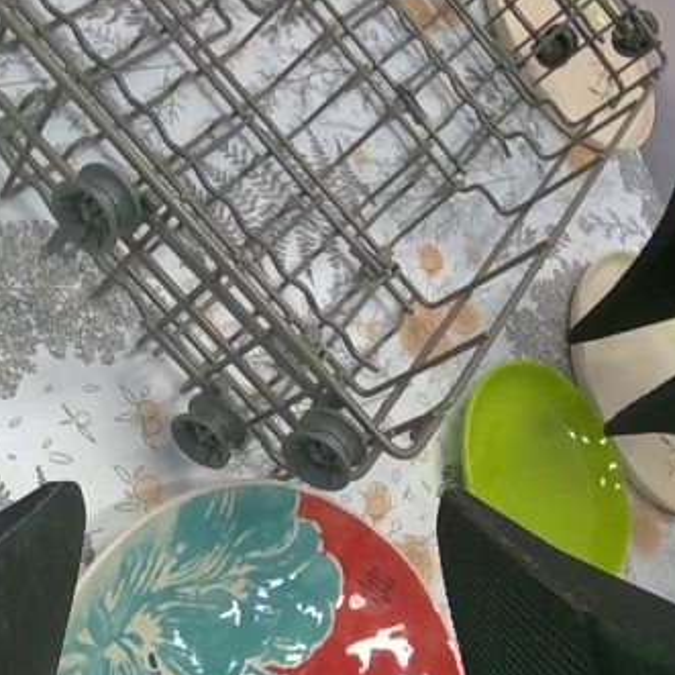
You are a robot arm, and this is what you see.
Looking at this photo, which direction (right or left) should the gripper shift to avoid the lime plate near 543,461?
Answer: left
If the lime plate near 543,461 had to go to where the dish rack near 270,113 is, what would the move be in the camera's left/right, up/down and forward/back directions? [mm] A rough figure will do.
Answer: left: 174 millimeters, up: 206 millimeters, back: 43 millimeters
